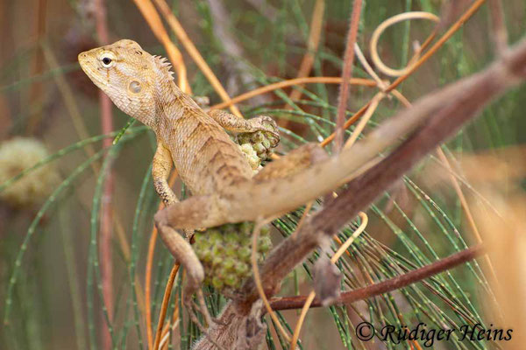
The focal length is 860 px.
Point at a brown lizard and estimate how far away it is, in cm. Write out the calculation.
Location: (220, 155)
Endpoints: (81, 66), (330, 189)
Span in the image = √((330 - 81)² + (189 - 66)²) = 278 px
Real span ≈ 6.8 cm
Depth = focal length × real span / span in the image = 860 × 6.8 / 278 = 21.0 cm
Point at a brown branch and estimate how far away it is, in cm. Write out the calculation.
Location: (389, 283)
Endpoints: (273, 309), (482, 253)
Span in the image = √((482 - 273)² + (309 - 253)²) = 216 px
Real span ≈ 4.5 cm
Depth = focal length × real span / span in the image = 860 × 4.5 / 216 = 17.9 cm
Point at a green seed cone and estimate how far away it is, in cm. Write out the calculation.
Location: (229, 253)
Endpoints: (204, 273), (267, 227)
Span in the image = √((267 - 204)² + (273 - 227)²) = 78 px
Real span ≈ 1.7 cm
Depth = focal length × real span / span in the image = 860 × 1.7 / 78 = 18.7 cm
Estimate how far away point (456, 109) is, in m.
0.155
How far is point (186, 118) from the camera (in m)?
0.232
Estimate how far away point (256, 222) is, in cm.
18.4
